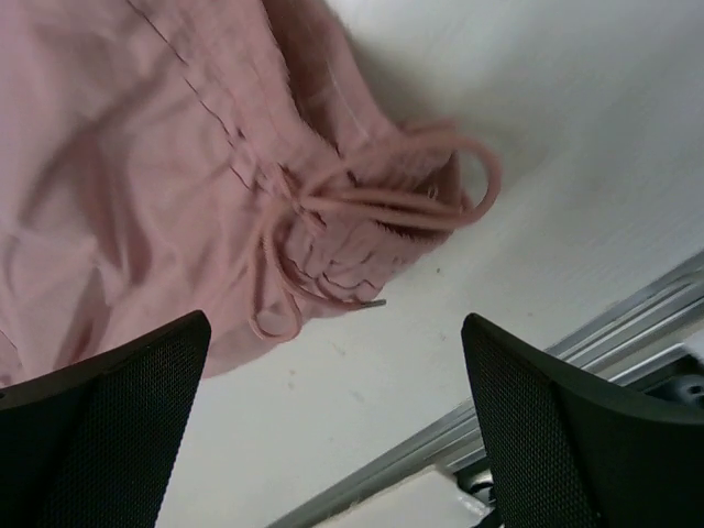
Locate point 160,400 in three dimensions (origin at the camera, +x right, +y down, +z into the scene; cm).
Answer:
(-5.0, 3.4, 11.2)

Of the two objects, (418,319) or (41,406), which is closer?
(41,406)

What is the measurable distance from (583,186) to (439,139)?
91 millimetres

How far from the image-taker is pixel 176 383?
12.3 cm

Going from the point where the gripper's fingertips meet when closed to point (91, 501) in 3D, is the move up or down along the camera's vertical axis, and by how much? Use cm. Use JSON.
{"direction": "down", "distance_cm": 2.9}

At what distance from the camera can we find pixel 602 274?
222 mm

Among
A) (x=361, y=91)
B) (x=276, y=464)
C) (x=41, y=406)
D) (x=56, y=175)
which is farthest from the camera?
(x=276, y=464)

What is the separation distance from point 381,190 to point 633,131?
0.376ft

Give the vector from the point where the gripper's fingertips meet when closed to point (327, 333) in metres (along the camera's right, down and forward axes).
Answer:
(-0.011, 0.027, 0.145)

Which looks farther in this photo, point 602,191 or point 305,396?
point 305,396

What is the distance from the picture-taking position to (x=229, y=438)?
0.408 m

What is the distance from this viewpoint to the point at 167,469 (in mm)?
118

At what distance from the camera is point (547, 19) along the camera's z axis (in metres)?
0.166

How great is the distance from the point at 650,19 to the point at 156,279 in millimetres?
255

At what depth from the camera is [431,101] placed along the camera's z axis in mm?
194

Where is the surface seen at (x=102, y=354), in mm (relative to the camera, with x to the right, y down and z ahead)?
(-60, 20, 102)

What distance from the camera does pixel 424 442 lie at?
34.0cm

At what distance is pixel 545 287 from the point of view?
0.234 meters

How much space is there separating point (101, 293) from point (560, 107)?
259 mm

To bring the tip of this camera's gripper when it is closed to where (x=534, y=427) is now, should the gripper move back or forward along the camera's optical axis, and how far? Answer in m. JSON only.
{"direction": "back", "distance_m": 0.057}

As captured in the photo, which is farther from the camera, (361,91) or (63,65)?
(63,65)

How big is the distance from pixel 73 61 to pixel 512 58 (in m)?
0.183

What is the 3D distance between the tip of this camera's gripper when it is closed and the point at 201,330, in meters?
0.044

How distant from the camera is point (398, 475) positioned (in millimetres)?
377

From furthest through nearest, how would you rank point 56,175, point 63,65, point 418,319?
point 418,319, point 56,175, point 63,65

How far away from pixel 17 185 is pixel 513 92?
0.777 feet

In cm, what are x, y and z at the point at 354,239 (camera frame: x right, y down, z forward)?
(0.1, -1.3, 17.6)
